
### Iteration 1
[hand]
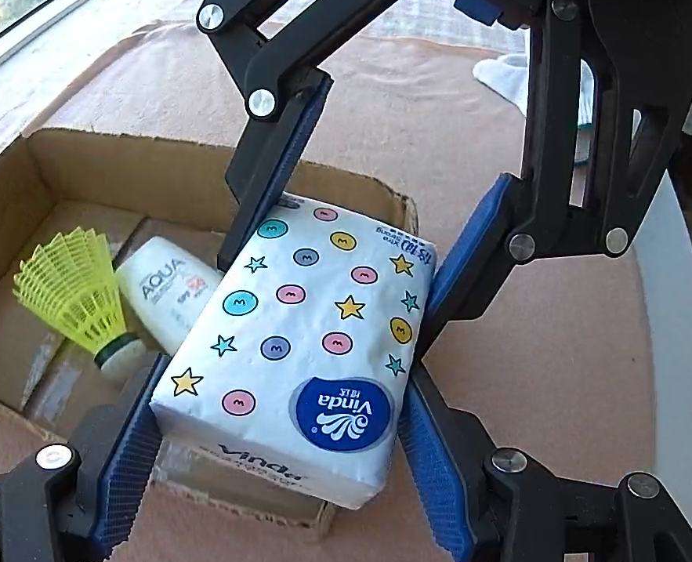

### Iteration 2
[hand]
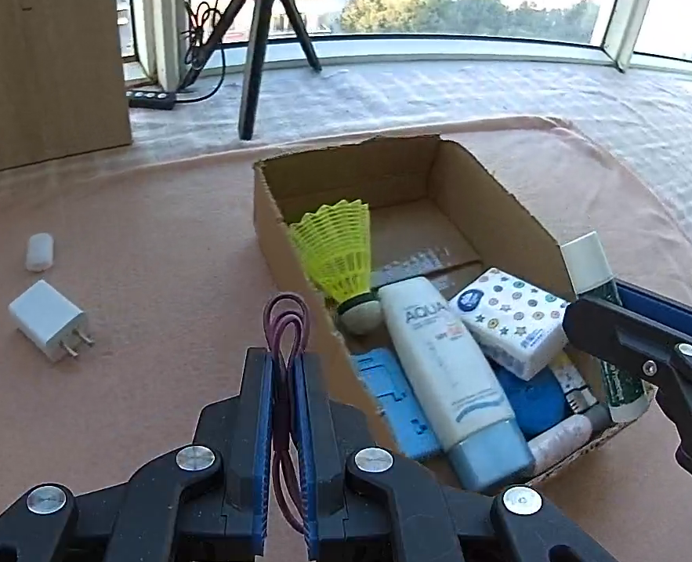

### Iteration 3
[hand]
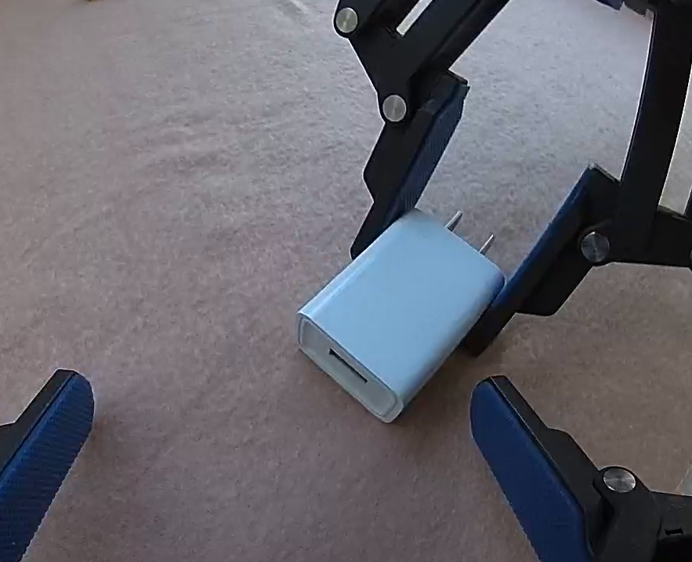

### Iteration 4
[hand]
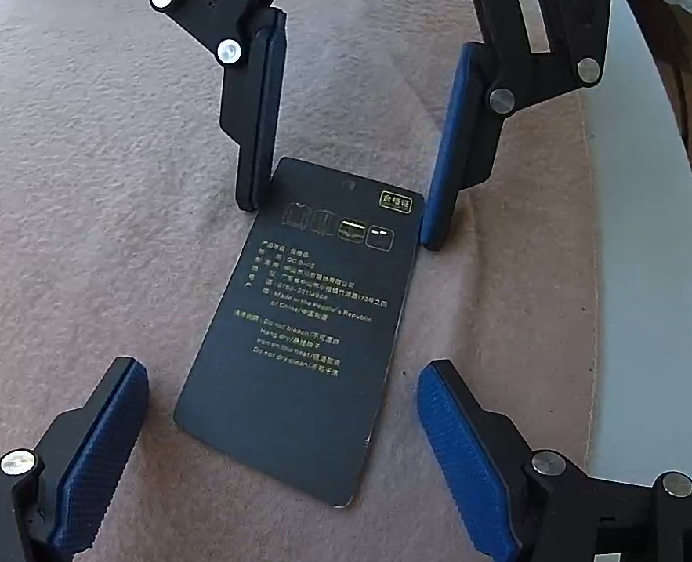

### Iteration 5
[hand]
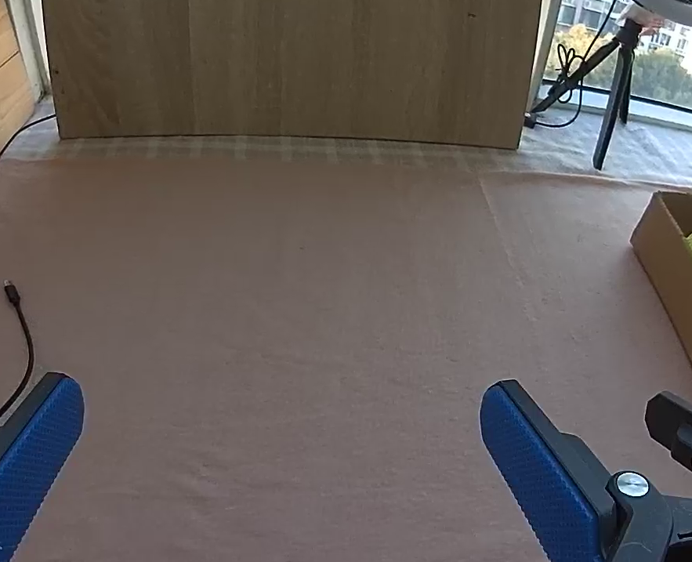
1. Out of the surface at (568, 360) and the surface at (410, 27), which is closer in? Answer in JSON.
{"result": "surface at (568, 360)"}
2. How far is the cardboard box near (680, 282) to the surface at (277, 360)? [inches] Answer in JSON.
{"result_in": 15.6}
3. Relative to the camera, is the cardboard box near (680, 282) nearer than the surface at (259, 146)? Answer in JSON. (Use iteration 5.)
{"result": true}
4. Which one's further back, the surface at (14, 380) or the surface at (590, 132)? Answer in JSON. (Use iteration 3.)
{"result": "surface at (590, 132)"}
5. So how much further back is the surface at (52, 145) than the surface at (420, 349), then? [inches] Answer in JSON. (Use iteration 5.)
{"result_in": 5.8}
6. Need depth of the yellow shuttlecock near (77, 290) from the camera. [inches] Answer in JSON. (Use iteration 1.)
{"result_in": 9.1}
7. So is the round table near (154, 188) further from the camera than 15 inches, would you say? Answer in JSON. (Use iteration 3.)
{"result": false}
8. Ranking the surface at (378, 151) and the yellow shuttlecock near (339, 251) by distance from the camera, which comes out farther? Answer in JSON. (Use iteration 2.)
{"result": "surface at (378, 151)"}
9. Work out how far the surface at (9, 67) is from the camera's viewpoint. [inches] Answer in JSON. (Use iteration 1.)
{"result_in": 19.5}
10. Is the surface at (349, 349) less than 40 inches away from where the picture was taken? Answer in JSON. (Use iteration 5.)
{"result": true}
